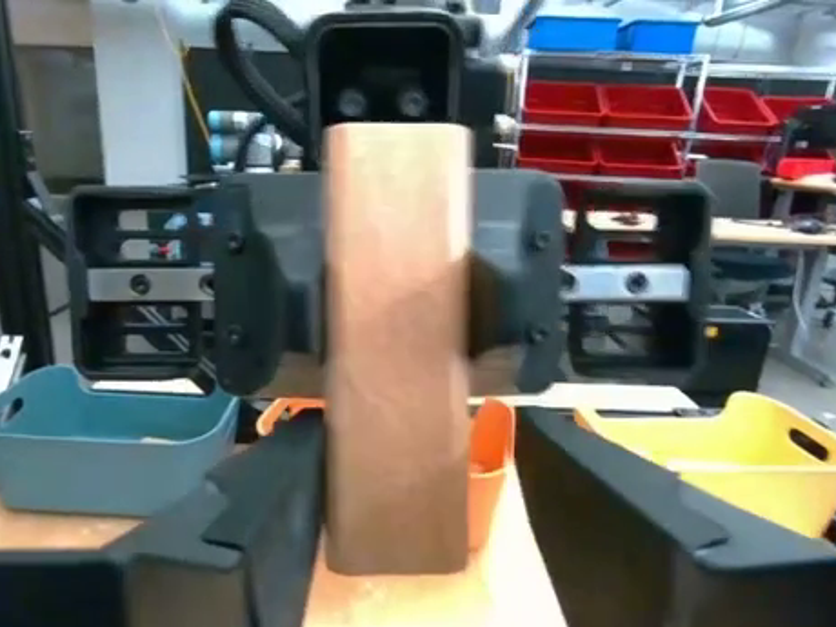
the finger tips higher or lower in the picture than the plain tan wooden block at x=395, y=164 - lower
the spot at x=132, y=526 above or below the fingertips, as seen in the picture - below
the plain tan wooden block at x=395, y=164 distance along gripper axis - 0.6 centimeters
